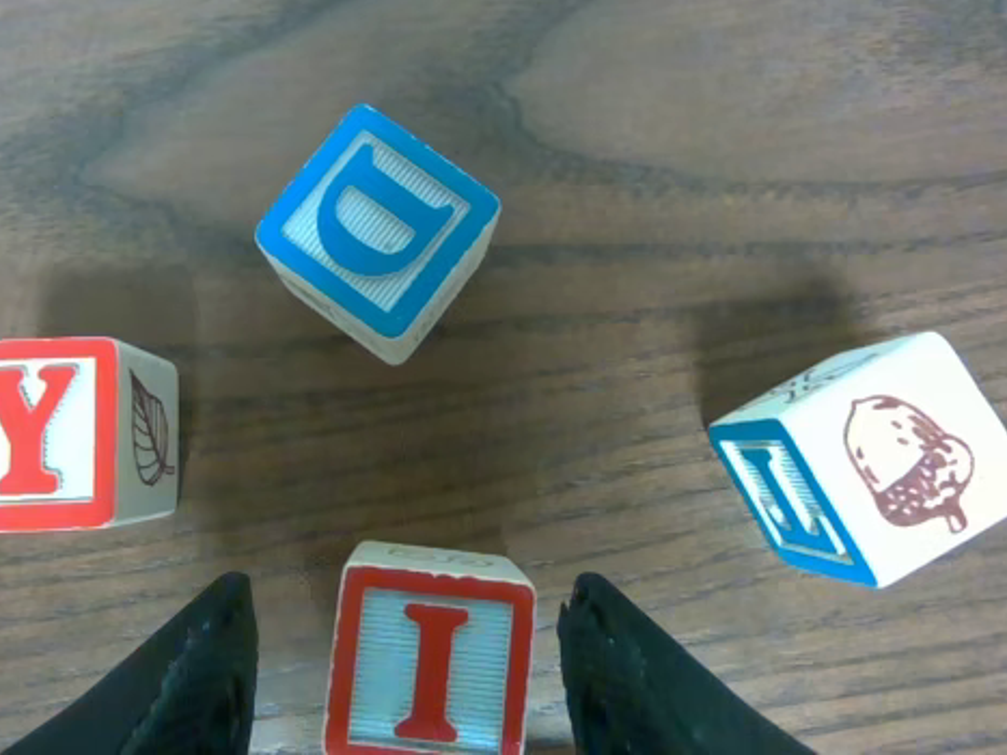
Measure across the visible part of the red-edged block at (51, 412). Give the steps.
Actual size ≈ 3.0 cm
Edge pixels: (51, 339), (51, 529)
Apparent size = 529 - 339 = 190 px
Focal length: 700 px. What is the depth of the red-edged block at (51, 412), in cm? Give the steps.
Depth = focal length × actual size / apparent size = 700 × 3.0 / 190 = 11.1 cm
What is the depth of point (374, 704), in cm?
10.0
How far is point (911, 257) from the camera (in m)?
0.144
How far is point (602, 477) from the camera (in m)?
0.138
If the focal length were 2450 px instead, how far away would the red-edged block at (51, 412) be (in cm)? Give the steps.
Depth = focal length × actual size / apparent size = 2450 × 3.0 / 190 = 38.7 cm
